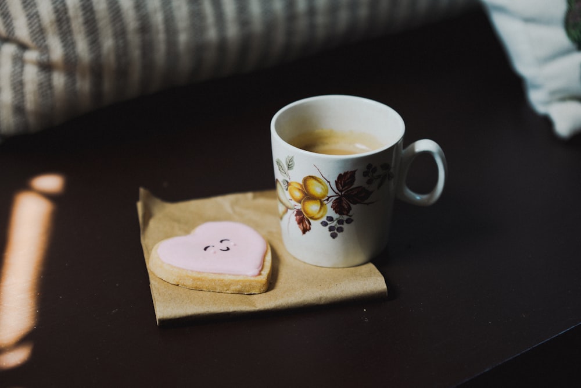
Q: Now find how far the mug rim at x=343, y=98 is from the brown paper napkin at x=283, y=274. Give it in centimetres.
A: 11.8 cm
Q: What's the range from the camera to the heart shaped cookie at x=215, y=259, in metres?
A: 0.506 m
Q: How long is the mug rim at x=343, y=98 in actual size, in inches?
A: 3.2 in
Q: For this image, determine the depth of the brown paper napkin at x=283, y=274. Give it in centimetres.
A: 51.7 cm
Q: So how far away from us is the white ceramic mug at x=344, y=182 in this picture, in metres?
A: 0.492 m
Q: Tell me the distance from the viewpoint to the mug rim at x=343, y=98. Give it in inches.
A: 21.6 in
